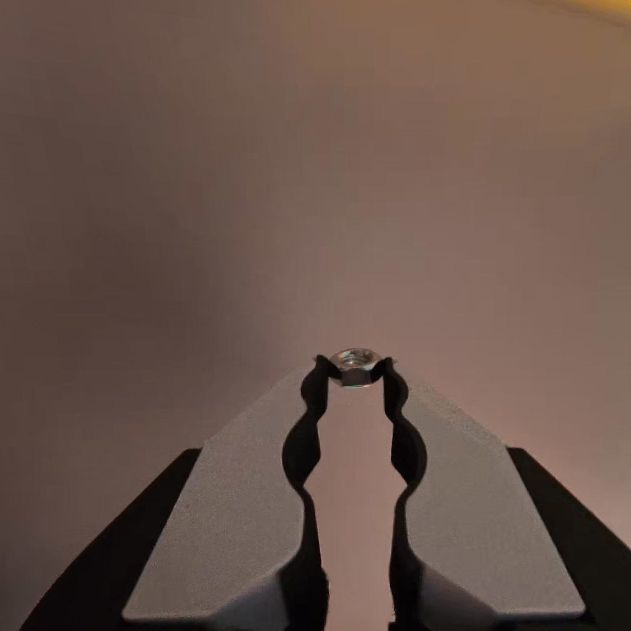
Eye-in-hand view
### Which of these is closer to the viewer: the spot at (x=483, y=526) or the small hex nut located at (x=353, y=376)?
The spot at (x=483, y=526)

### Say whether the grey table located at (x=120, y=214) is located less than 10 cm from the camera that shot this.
No

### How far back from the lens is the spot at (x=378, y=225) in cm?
27.4 cm

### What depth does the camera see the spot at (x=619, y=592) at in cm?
5.4 cm

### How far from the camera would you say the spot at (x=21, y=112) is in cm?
27.0 cm

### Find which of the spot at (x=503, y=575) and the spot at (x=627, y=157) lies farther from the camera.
The spot at (x=627, y=157)

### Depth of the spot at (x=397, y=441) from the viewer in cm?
10.2 cm

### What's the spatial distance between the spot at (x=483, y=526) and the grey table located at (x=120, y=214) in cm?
25.1 cm

